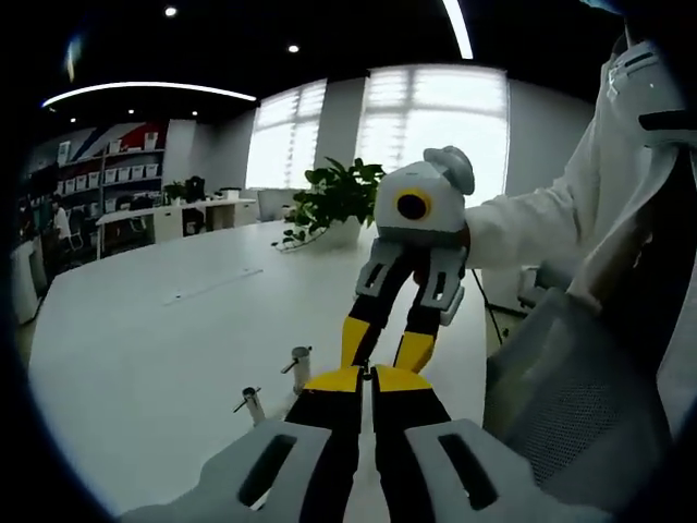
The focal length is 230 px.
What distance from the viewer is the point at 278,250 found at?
2.590 ft

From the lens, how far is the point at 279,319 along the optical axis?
39.1 cm

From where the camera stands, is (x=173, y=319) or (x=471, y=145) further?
(x=471, y=145)

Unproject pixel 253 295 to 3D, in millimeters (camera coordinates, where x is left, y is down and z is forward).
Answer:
(238, 65, 456)

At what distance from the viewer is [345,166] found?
105.90 inches

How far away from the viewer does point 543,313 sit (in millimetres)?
260

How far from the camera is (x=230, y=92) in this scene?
8.408 ft

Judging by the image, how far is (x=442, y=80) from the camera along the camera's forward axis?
1.905m

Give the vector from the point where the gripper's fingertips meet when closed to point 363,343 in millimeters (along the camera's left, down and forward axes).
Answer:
(3, -2, 45)

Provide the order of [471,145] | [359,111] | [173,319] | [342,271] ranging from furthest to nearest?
1. [359,111]
2. [471,145]
3. [342,271]
4. [173,319]

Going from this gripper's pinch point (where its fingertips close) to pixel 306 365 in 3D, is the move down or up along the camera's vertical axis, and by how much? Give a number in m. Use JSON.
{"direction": "down", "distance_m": 0.050}

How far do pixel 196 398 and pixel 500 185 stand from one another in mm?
2600

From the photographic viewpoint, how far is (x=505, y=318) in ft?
6.656

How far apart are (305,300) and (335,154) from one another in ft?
8.922

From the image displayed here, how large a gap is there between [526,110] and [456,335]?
259.8 centimetres

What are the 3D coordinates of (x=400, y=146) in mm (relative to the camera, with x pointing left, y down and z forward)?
(-425, -1365, 2369)

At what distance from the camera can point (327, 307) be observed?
0.456m

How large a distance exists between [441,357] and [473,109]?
2.623m

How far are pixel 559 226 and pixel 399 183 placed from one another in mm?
246

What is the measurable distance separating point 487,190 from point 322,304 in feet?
7.434

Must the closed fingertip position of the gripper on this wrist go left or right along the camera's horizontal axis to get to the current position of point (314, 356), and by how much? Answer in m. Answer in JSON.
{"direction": "left", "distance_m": 0.075}

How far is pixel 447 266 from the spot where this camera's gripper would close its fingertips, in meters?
0.109

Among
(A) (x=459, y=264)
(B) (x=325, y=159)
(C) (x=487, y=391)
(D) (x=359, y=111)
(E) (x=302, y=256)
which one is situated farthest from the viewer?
(B) (x=325, y=159)

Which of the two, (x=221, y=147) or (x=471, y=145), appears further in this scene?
(x=221, y=147)

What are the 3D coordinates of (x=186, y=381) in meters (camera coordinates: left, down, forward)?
(0.229, 0.151, 0.205)

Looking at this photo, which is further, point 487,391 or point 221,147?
point 221,147

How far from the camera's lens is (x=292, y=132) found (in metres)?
3.094
